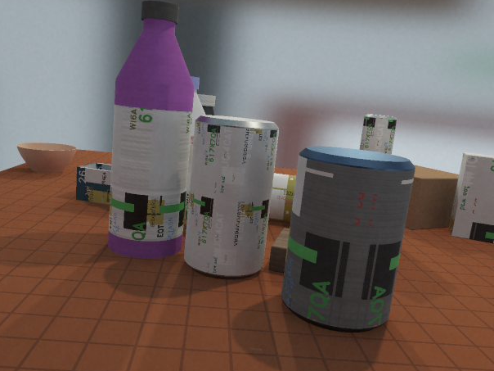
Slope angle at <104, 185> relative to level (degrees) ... 90 deg
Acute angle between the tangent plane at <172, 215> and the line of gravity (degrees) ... 0 deg
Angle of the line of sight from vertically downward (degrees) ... 79 deg
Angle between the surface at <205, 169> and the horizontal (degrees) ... 90 deg
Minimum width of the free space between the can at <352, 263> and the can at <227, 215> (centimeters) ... 3.0 centimeters
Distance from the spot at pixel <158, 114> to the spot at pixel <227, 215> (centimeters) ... 9.7 centimeters
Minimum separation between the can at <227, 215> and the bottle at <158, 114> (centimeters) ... 1.2 centimeters
